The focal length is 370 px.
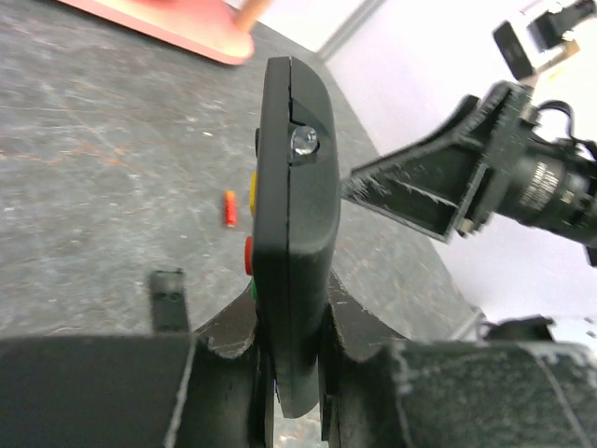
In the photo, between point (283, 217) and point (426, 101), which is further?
point (426, 101)

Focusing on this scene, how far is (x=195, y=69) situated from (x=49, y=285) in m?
0.35

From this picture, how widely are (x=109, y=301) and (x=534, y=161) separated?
11.86 inches

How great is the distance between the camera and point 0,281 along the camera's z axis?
0.21 m

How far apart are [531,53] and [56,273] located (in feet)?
1.12

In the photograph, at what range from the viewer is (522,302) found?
2.360 ft

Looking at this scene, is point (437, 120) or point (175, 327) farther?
point (437, 120)

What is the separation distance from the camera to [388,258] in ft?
1.93

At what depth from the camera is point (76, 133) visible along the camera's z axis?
305mm

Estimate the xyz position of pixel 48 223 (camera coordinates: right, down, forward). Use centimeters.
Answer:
(-17.7, -0.1, 25.1)

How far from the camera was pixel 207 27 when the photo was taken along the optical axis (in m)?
0.51

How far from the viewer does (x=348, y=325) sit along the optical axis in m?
0.08

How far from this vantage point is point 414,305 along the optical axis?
56.8 centimetres

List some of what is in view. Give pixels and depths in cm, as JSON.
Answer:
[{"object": "remote control", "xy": [291, 215], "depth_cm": 5.8}]

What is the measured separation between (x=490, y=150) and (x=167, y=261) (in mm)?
250

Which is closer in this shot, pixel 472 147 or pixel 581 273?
pixel 472 147

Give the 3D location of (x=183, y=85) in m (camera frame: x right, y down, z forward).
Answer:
(-0.148, -0.171, 0.446)

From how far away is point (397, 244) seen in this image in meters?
0.65
